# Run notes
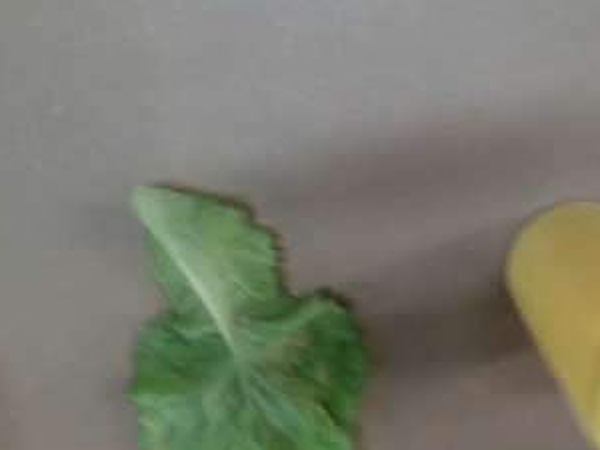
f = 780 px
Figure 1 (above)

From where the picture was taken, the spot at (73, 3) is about 360 mm away.
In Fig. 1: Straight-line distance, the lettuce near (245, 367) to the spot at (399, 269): 86 mm.
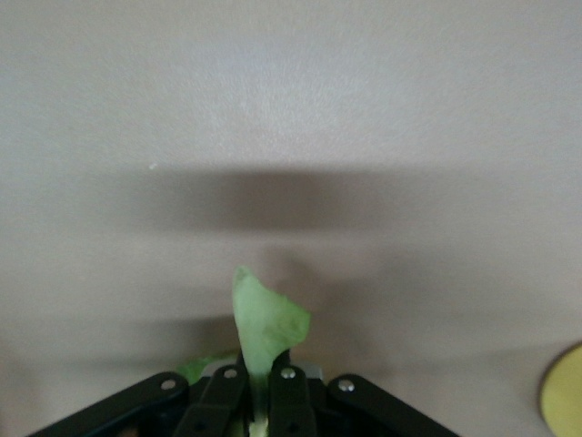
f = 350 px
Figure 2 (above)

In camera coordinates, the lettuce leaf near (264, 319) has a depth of 146 mm.
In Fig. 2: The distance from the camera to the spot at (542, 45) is 152 mm.
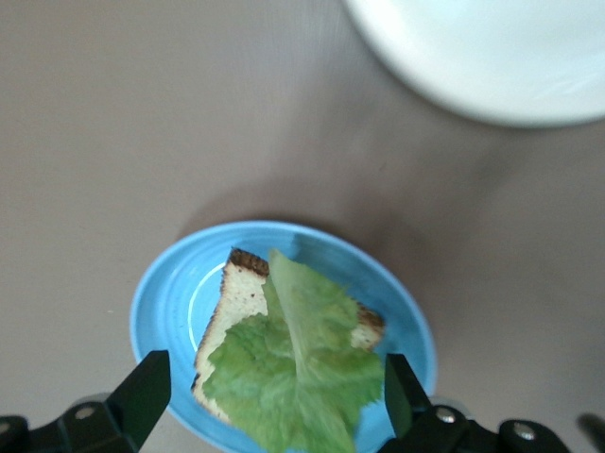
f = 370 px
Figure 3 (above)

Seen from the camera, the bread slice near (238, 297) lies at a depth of 234 mm.
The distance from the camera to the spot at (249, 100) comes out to 204 mm.
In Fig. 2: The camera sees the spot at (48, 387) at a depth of 184 mm.
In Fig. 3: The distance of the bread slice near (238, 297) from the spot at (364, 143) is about 122 mm.
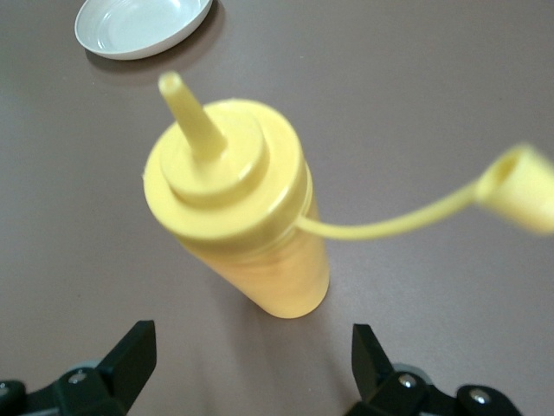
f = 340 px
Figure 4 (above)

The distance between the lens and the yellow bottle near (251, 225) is 110 mm.
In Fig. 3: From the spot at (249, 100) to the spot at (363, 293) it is 131 mm.
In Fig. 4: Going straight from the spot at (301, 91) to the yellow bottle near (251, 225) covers 275 mm.
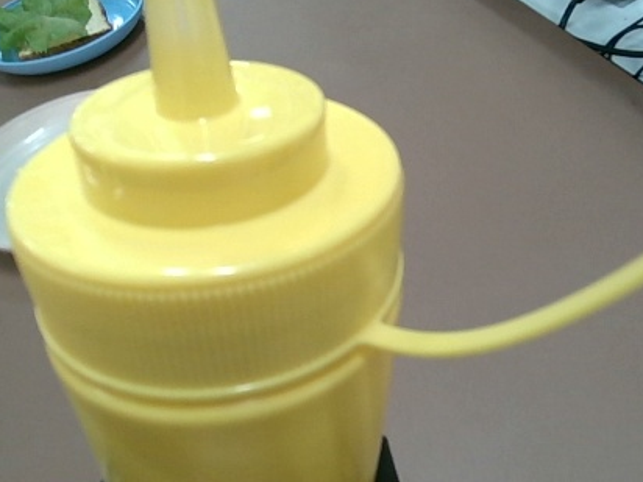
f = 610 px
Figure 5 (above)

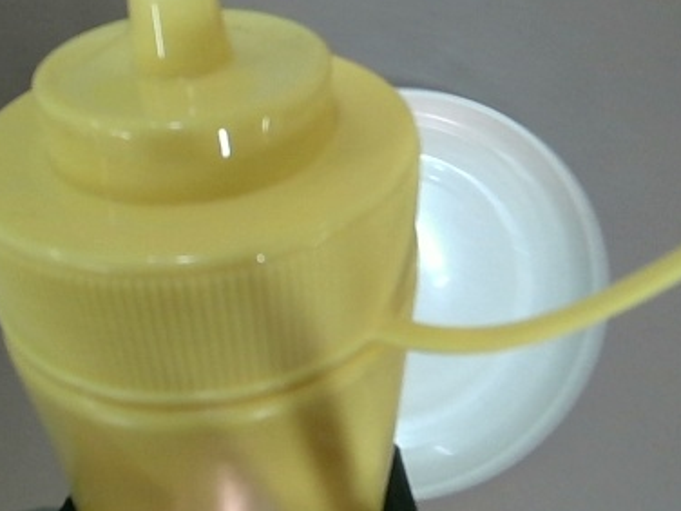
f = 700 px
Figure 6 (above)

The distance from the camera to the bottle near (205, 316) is 72 mm.
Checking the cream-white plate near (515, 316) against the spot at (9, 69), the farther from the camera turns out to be the cream-white plate near (515, 316).
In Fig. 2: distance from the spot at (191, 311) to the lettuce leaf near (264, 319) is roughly 49 mm
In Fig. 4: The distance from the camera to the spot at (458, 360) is 218 mm.
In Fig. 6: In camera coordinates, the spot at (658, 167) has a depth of 361 mm.
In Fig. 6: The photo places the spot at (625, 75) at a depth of 348 mm.
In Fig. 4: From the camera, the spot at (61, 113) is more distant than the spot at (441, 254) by 161 mm.
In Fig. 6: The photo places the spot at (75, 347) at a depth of 75 mm.
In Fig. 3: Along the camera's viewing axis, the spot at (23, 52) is 218 mm out.
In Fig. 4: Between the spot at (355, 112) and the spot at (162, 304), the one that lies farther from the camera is the spot at (355, 112).
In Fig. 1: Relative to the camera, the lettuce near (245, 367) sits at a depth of 365 mm.
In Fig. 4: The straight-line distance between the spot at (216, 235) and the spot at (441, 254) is 202 mm.
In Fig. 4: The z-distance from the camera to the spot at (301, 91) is 351 mm.
